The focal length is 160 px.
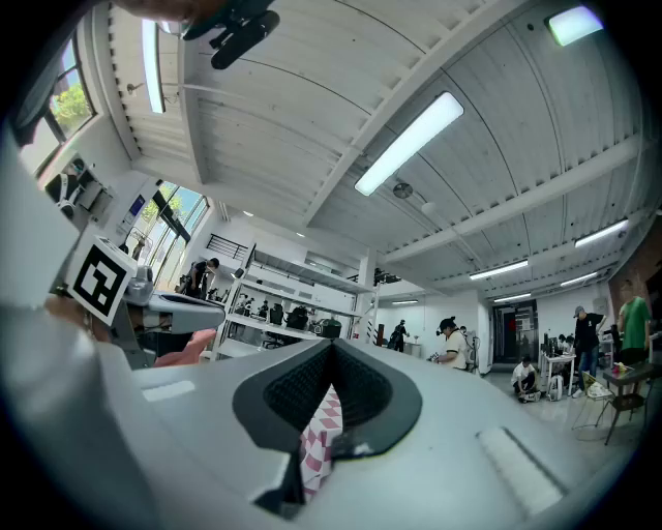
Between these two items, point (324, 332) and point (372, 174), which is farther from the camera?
point (324, 332)

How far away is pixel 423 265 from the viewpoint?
344.2cm

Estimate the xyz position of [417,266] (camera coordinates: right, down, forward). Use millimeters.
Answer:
(2018, 87, 3543)

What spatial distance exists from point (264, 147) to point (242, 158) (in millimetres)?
440

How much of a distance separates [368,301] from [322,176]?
2.206m

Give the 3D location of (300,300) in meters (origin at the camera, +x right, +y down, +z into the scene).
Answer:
(-0.408, 0.455, 1.834)

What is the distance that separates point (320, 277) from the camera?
7.642ft

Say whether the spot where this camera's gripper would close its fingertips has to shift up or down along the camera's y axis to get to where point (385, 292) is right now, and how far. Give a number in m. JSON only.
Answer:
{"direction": "down", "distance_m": 1.033}

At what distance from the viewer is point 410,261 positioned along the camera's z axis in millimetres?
3404

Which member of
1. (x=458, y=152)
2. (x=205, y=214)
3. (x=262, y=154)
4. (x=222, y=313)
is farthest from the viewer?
(x=205, y=214)

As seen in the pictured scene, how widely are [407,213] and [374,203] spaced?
1.661ft

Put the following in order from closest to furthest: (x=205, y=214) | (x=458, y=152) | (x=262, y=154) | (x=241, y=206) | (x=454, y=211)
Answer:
(x=458, y=152) → (x=262, y=154) → (x=454, y=211) → (x=241, y=206) → (x=205, y=214)

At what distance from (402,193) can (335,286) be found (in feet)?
5.819

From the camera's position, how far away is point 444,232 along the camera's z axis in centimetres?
217.0

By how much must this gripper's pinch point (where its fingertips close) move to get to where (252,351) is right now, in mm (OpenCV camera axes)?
(-990, 1031, 1534)

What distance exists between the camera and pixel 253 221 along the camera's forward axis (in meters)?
6.821

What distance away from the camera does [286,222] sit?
258.3 cm

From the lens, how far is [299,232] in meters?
2.701

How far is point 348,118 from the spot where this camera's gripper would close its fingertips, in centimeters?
175.3

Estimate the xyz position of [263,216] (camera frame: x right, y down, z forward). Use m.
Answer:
(-1.204, -0.782, 2.459)

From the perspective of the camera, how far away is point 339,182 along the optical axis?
1898 millimetres

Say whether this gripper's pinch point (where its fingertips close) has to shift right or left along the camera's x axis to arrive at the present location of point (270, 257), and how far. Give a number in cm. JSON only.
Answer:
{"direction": "left", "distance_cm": 81.6}

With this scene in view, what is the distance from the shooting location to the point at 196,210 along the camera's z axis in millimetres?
5126

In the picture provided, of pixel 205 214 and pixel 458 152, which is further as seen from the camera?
pixel 205 214

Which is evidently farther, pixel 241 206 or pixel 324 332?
pixel 241 206

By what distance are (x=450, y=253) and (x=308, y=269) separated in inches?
108.54

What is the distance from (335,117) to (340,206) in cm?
127.2
